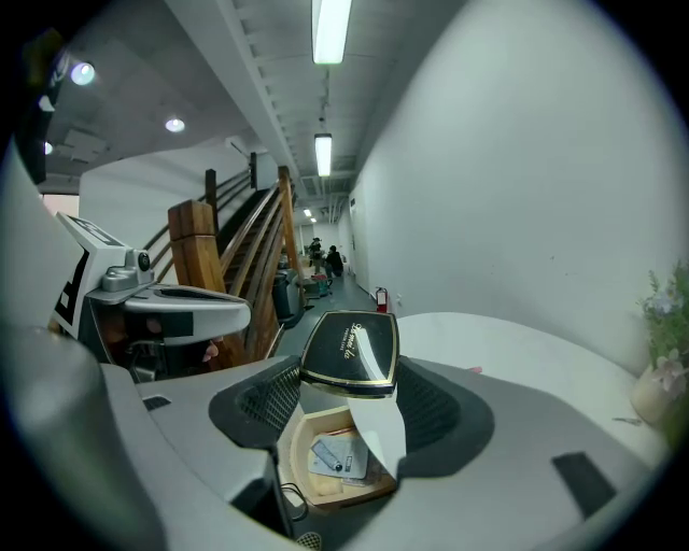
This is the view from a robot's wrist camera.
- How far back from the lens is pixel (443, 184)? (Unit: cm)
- 77.1cm.
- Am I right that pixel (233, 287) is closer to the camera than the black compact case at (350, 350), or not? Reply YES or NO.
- NO.
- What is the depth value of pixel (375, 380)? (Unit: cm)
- 8.7cm.
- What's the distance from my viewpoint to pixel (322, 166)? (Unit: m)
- 2.312m.
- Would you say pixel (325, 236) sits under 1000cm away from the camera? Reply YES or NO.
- YES.
